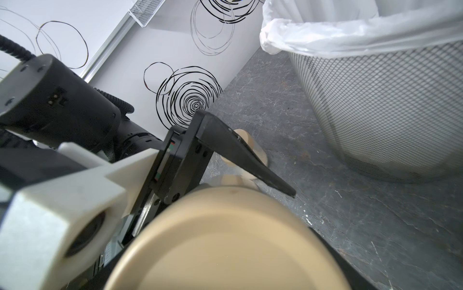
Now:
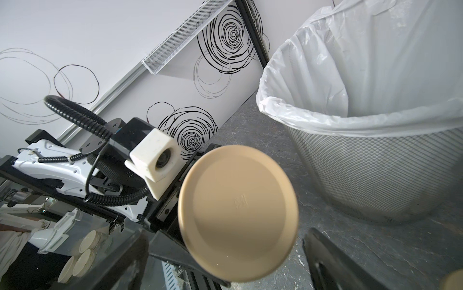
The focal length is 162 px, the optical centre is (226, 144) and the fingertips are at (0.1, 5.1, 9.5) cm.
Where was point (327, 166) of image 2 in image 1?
[347, 111]
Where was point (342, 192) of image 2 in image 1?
[362, 146]
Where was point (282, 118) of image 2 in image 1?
[291, 43]
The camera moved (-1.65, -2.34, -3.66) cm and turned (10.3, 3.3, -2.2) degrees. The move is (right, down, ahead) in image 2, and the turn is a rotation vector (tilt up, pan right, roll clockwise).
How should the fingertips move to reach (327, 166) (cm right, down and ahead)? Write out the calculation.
Same point in image 1: (347, 111)
Lens distortion: small, but non-square pixels can throw off triangulation
Estimated depth ≈ 22.7 cm
Right of the camera ≈ 14.1 cm
Down from the camera ≈ 2.8 cm
From the fingertips = (right, down, depth) − fingertips = (14.1, 2.8, 22.7) − (0.1, 5.1, 9.5) = (14.0, -2.3, 13.2) cm
Between the fingers? no
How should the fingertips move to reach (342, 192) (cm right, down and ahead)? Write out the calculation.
Same point in image 1: (362, 146)
Lens distortion: small, but non-square pixels can throw off triangulation
Estimated depth ≈ 26.3 cm
Right of the camera ≈ 18.8 cm
Down from the camera ≈ 7.3 cm
From the fingertips = (right, down, depth) − fingertips = (18.8, 7.3, 26.3) − (0.1, 5.1, 9.5) = (18.7, 2.2, 16.8) cm
Between the fingers? no
